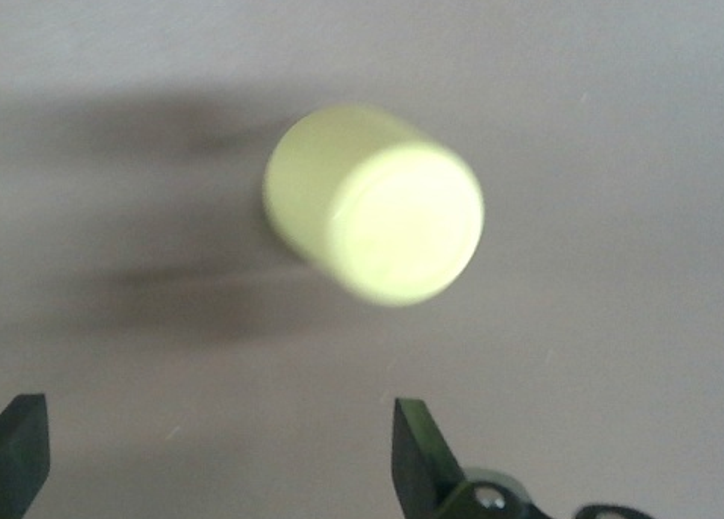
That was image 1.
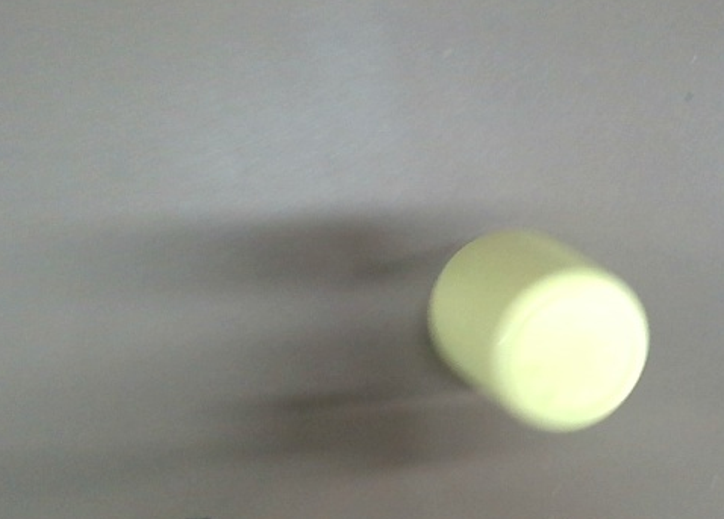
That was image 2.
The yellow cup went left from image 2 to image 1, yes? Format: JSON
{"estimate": "yes"}
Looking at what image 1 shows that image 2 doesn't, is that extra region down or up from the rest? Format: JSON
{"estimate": "down"}
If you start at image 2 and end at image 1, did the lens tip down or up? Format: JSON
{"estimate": "down"}
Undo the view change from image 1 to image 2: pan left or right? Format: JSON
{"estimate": "right"}
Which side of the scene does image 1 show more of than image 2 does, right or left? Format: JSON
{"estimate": "right"}
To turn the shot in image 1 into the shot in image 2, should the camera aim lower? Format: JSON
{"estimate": "no"}
